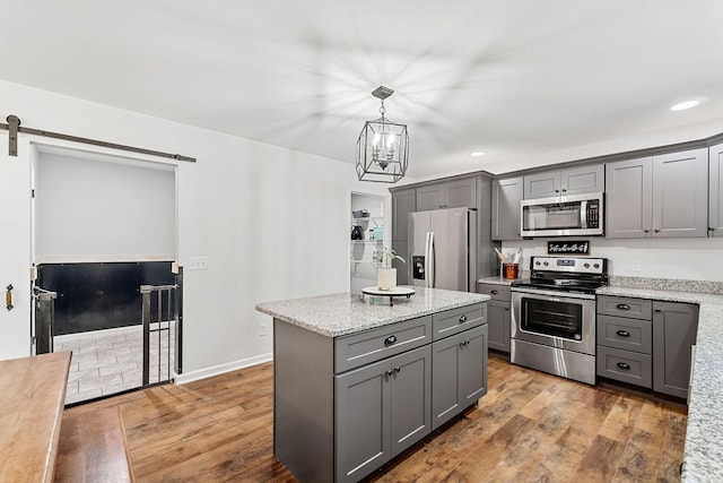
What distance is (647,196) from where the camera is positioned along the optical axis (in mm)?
3117

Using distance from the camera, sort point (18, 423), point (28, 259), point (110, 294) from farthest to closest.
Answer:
1. point (110, 294)
2. point (28, 259)
3. point (18, 423)

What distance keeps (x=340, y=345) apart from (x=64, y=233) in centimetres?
501

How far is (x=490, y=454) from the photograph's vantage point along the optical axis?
209 cm

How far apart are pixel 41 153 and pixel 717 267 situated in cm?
765

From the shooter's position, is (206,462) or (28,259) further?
(28,259)

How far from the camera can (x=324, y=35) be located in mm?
1785

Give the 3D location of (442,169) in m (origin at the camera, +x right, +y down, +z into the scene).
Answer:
(1.19, -1.06, 4.88)

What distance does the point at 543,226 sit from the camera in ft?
12.4

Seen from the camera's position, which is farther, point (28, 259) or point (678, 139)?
point (678, 139)

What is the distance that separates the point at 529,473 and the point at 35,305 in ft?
11.7

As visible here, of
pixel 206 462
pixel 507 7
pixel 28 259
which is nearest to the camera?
pixel 507 7

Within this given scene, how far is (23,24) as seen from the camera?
5.65ft

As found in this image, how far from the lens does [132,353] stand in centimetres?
407

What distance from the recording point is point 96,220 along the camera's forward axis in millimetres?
4812

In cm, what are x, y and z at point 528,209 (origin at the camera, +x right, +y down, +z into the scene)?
(196, -37, 390)

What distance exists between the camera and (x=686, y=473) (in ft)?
1.98

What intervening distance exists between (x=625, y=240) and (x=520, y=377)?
1798mm

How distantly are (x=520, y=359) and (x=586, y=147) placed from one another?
2453mm

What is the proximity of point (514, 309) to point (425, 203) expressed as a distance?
1.84 meters

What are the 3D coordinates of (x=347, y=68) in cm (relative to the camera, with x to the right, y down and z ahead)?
(-9, -110, 211)

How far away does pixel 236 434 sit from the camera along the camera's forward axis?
7.53 feet

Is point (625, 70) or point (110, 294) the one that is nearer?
point (625, 70)
